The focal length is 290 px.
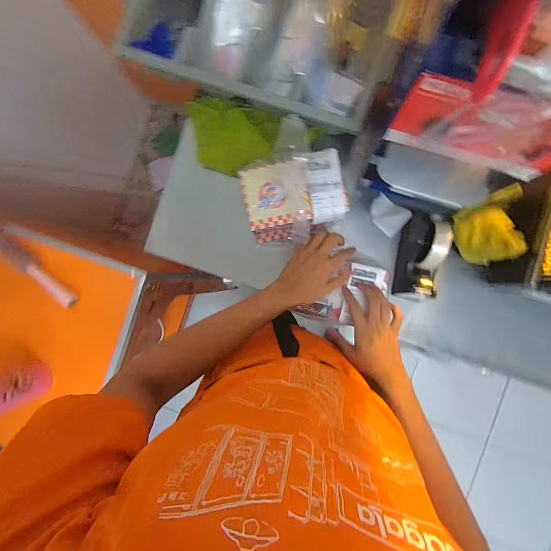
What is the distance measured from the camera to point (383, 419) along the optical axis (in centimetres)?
35.0

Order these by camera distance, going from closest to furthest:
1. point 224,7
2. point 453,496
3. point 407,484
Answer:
point 407,484, point 453,496, point 224,7

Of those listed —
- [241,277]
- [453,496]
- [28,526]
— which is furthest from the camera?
[241,277]

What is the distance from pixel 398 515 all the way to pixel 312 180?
0.447m

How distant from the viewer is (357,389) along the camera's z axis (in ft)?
1.231

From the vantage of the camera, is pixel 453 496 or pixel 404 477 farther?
pixel 453 496

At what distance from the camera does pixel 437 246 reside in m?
0.502

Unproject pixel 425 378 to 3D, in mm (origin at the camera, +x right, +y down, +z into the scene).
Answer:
(868, 594, 1701)

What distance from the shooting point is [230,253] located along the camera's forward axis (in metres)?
0.865

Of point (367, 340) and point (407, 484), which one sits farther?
point (367, 340)

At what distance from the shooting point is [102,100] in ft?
4.693

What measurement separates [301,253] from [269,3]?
52.1 centimetres

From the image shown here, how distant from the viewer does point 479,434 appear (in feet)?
4.976

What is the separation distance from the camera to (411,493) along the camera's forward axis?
0.239 meters

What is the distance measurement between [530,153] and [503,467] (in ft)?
5.911

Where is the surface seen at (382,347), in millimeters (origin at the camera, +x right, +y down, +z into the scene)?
(178, 120, 491)

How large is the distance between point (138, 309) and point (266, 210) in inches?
14.25

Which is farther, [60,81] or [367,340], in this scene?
[60,81]

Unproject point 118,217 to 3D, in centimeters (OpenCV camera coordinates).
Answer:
(-88.8, -33.1, 166.3)

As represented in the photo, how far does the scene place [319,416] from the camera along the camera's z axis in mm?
270

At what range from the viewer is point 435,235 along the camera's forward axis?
50.2 cm

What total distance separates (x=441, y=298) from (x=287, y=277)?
35.6 centimetres

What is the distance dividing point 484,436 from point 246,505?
1854mm
